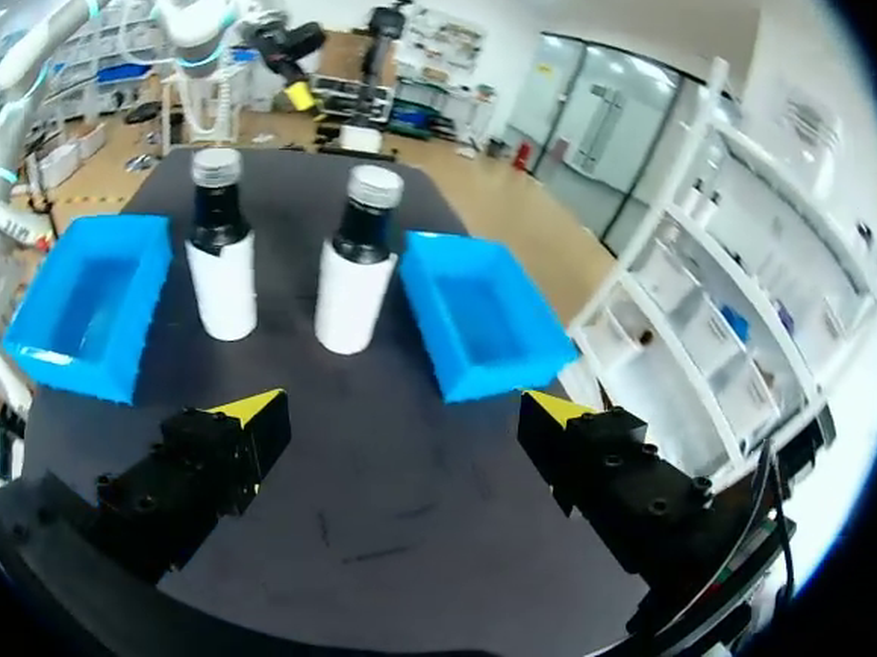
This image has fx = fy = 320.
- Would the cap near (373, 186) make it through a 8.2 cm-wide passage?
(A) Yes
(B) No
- (A) Yes
